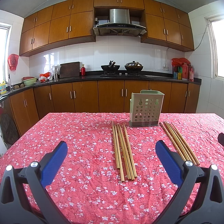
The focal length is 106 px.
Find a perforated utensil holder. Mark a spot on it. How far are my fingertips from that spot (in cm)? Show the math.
Where the fingertips would meet: pixel (112, 140), depth ~ 13.1 cm
Perforated utensil holder: pixel (145, 110), depth ~ 42.2 cm
Forward = object depth - fingertip depth = 42.2 - 13.1 = 29.1 cm
Right of the fingertips ~ 13.9 cm
Down from the fingertips ~ -4.3 cm
Total distance = sqrt(forward**2 + right**2 + down**2) = sqrt(29.1**2 + 13.9**2 + (-4.3)**2) = 32.5 cm
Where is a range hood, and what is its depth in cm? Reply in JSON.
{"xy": [119, 25], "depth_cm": 128.5}
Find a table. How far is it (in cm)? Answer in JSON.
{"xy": [71, 138], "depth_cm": 36.8}
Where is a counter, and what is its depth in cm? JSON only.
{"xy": [155, 78], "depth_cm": 155.4}
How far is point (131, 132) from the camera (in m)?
0.413
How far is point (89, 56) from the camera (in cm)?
186.6
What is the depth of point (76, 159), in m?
0.271
